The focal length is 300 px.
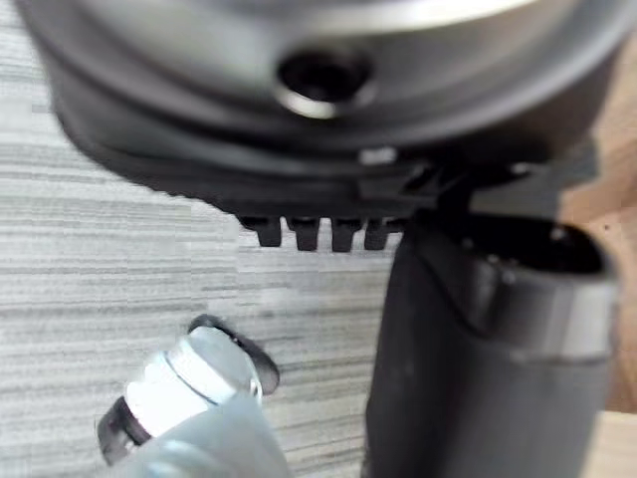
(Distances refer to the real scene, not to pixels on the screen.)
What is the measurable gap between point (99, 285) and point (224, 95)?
61.7cm

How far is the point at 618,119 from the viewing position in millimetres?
419

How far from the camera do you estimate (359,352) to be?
0.609m

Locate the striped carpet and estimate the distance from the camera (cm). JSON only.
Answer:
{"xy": [101, 270], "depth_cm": 51.9}

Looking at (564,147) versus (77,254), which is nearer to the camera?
(564,147)

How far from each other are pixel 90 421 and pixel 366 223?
59.3cm

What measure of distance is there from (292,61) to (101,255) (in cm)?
63.5

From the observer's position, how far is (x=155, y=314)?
0.525 meters

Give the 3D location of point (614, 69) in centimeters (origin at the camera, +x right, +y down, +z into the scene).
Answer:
(6.2, -4.2, 6.3)

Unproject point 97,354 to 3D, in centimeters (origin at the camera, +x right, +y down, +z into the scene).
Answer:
(-38.9, 15.5, 48.3)

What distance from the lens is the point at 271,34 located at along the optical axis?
1.61 inches

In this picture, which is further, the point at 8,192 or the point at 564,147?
the point at 8,192

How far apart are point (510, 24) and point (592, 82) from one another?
0.066 feet

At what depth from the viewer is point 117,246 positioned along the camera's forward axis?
539 mm

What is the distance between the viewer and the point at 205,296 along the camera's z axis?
55.7cm

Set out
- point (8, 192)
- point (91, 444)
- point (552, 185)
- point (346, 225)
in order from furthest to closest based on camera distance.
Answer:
point (8, 192)
point (91, 444)
point (346, 225)
point (552, 185)

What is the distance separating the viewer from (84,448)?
0.445 meters

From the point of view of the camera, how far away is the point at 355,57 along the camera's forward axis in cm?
4.3
